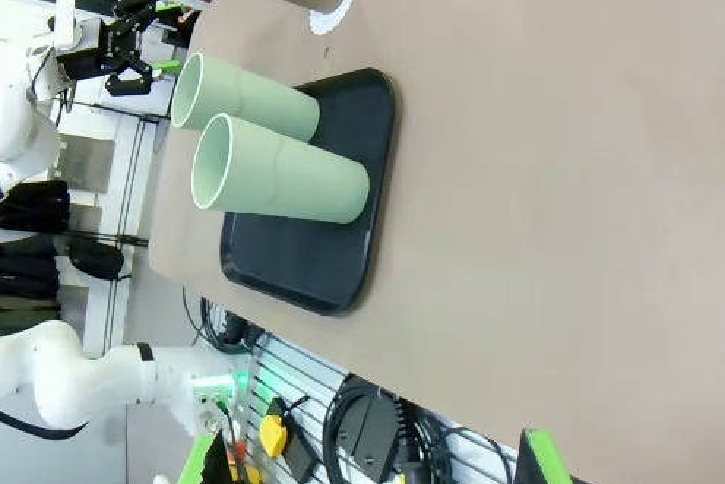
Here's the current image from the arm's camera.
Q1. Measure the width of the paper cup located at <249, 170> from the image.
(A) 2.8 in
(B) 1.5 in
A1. (A)

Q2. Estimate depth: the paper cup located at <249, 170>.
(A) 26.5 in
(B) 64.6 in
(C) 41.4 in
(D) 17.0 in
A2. (D)

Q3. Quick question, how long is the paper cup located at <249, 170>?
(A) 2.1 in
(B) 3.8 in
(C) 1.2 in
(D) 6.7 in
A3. (D)

